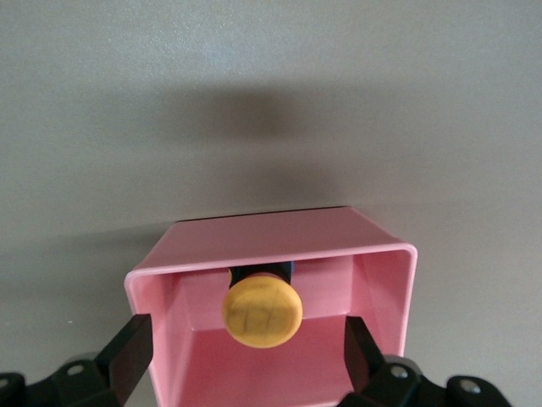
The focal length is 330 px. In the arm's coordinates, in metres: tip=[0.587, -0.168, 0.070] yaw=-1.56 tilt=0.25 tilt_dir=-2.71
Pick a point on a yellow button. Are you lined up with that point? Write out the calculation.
Yellow button: pixel (262, 309)
Spot straight below the gripper: (251, 324)
Error right in the picture ~ 0.006 m
Error up in the picture ~ 0.015 m
Picture right, in the arm's axes = (cos(yaw), sin(yaw)) = (cos(-1.56), sin(-1.56)) = (0.011, -1.000)
Picture up, in the arm's axes = (-sin(yaw), cos(yaw)) = (1.000, 0.011)
Move = error right * picture right + error up * picture up = 0.006 * (0.011, -1.000) + 0.015 * (1.000, 0.011) = (0.015, -0.006) m
New position = tip + move = (0.587, -0.168) + (0.015, -0.006) = (0.602, -0.174) m
Length of the move = sqrt(0.015**2 + (-0.006)**2) = 0.016 m
Lined up (within 0.02 m)? 0.016 < 0.02, so yes
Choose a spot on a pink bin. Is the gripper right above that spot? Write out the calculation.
Pink bin: pixel (354, 269)
Spot straight below the gripper: (251, 324)
Error right in the picture ~ 0.081 m
Error up in the picture ~ -0.017 m (measured parallel to the ground, though from here the point appears above the landing spot)
Picture right, in the arm's axes = (cos(yaw), sin(yaw)) = (cos(-1.56), sin(-1.56)) = (0.011, -1.000)
Picture up, in the arm's axes = (-sin(yaw), cos(yaw)) = (1.000, 0.011)
Move = error right * picture right + error up * picture up = 0.081 * (0.011, -1.000) + (-0.017) * (1.000, 0.011) = (-0.016, -0.081) m
New position = tip + move = (0.587, -0.168) + (-0.016, -0.081) = (0.571, -0.249) m
Length of the move = sqrt((-0.016)**2 + (-0.081)**2) = 0.083 m
Lined up (within 0.02 m)? 0.083 >= 0.02, so no
